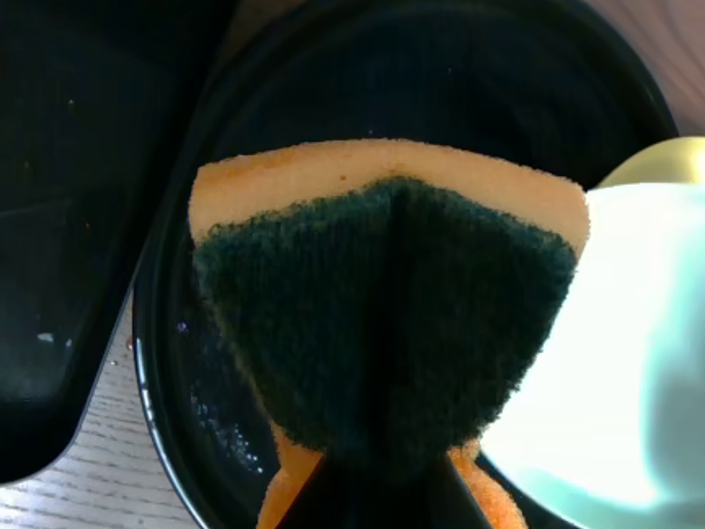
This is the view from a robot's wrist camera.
**Question:** How far does point (253, 25) lie from the point of view of this shot?
**Answer:** Roughly 9.8 in from the viewpoint.

**Question:** State how much farther from the camera point (75, 276) is than the sponge seen at (387, 302).
**Answer:** Looks like 6.3 in.

**Question:** In the actual world, point (88, 497) is how far from the sponge seen at (387, 302)?
**Answer:** About 9.2 in apart.

**Question:** How far away does point (181, 193) sit from the point where this was shot?
**Answer:** The depth is 9.2 in.

**Question:** Report the point-to-point distance between point (253, 25) and point (261, 479).
**Answer:** ~8.7 in

**Question:** What's the camera's distance to point (261, 479)?
**Answer:** Its depth is about 10.7 in.

**Question:** Give the depth of point (88, 497) relative to the camera.
**Answer:** That's 9.5 in.

**Question:** So how far away from us is point (152, 428) in this picture?
**Answer:** The depth is 9.4 in.

